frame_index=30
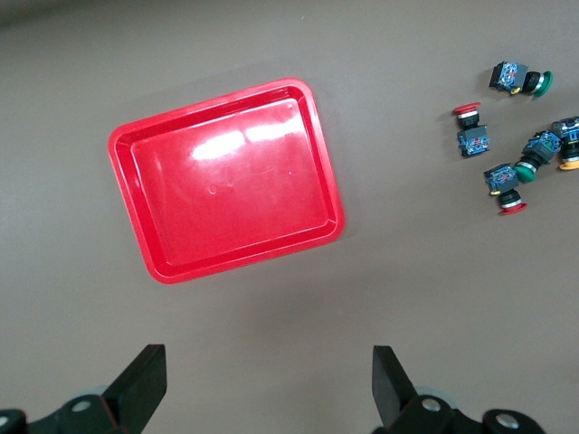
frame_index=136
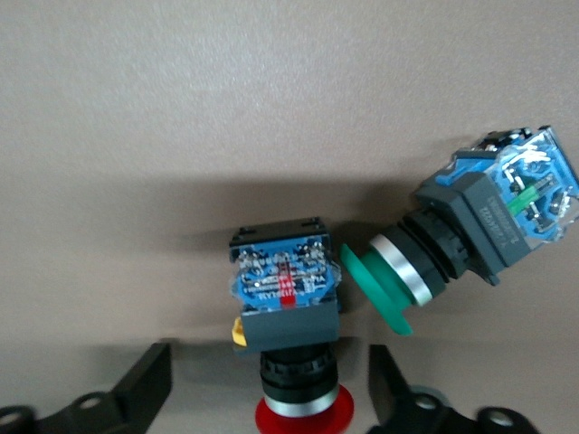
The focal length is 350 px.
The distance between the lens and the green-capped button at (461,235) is 11.4 cm.
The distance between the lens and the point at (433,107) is 13.1 cm.
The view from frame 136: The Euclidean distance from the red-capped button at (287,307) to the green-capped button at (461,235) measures 6.2 cm.
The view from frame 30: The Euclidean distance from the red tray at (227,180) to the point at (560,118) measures 54.9 cm.
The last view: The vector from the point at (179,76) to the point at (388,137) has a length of 8.0 cm.
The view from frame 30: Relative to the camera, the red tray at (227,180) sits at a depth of 57.7 cm.
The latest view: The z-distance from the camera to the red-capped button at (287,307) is 11.5 cm.
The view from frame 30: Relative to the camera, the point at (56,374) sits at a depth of 62.6 cm.
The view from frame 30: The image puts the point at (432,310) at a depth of 60.4 cm.
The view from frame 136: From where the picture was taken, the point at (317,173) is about 13.5 cm away.
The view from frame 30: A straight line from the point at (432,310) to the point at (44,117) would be 72.6 cm long.
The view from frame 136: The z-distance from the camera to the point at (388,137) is 13.3 cm.
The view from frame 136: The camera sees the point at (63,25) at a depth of 12.0 cm.
